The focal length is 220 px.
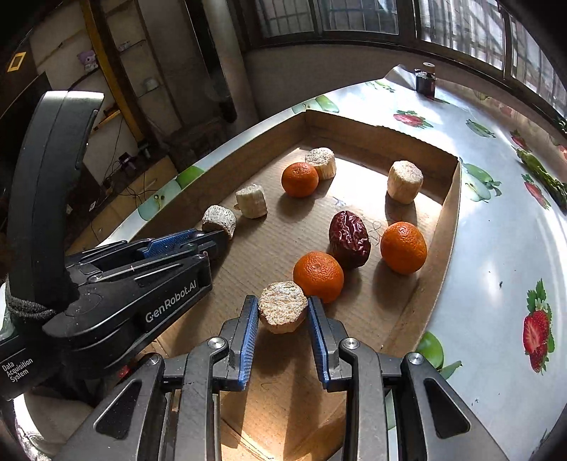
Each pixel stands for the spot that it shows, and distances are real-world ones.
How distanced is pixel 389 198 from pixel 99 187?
6.495 feet

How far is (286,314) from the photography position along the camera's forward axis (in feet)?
0.368

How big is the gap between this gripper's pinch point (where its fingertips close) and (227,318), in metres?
0.044

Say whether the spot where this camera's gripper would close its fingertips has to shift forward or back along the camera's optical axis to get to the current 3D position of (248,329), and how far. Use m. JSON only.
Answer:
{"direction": "back", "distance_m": 0.041}

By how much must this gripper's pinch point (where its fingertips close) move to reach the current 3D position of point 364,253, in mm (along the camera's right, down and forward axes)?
(53, -31, 3)

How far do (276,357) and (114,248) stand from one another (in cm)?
13.6

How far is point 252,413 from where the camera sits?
0.104 m

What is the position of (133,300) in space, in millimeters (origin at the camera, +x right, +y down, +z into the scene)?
(-51, 19, 61)

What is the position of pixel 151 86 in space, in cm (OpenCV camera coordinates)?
(-102.5, -126.1, 115.3)

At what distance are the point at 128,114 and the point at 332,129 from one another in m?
1.834

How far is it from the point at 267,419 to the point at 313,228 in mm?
146

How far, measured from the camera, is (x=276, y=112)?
5.587 ft

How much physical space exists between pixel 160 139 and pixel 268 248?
187.5cm

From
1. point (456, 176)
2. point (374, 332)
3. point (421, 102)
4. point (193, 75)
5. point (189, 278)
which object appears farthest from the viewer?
point (193, 75)

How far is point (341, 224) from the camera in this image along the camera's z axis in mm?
141

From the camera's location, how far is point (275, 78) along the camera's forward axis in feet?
4.584

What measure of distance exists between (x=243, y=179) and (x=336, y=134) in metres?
0.131

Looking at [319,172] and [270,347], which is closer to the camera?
[270,347]

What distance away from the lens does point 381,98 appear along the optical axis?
0.354 m

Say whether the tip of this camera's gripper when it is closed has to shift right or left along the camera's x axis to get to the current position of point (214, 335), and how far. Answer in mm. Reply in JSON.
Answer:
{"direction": "left", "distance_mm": 47}

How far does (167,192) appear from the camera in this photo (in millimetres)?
224

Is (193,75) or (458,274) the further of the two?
(193,75)

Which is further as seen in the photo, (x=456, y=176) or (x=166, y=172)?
(x=166, y=172)

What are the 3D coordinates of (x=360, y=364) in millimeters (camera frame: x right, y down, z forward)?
(28, 42, 64)

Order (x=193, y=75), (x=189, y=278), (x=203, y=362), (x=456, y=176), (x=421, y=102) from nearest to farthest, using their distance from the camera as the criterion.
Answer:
1. (x=203, y=362)
2. (x=189, y=278)
3. (x=456, y=176)
4. (x=421, y=102)
5. (x=193, y=75)

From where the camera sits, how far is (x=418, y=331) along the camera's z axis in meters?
0.088

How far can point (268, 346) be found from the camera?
0.128 m
